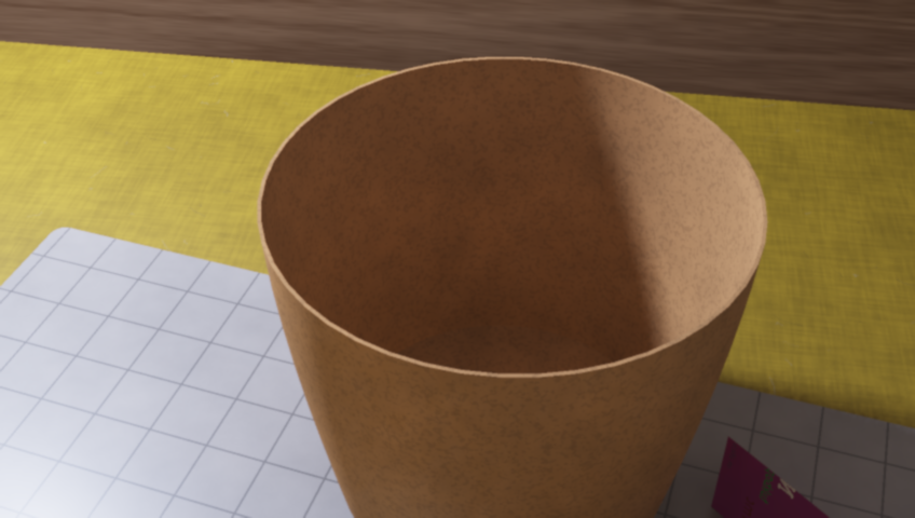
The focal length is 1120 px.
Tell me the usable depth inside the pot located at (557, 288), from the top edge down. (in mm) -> Around 187 millimeters.
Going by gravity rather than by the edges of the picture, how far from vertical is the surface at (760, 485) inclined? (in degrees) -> Around 0°.
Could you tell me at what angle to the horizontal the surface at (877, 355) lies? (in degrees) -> Around 0°.
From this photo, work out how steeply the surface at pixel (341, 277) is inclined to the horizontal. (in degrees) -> Around 83°.
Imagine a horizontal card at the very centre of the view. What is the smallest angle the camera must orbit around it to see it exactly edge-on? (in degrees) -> Around 42°.
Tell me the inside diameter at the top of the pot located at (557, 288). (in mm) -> Around 235 millimeters.
